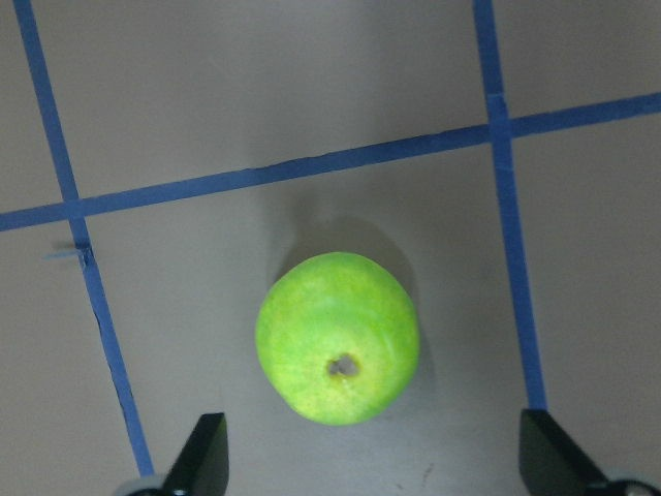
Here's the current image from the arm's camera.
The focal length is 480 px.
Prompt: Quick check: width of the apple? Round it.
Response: ~7 centimetres

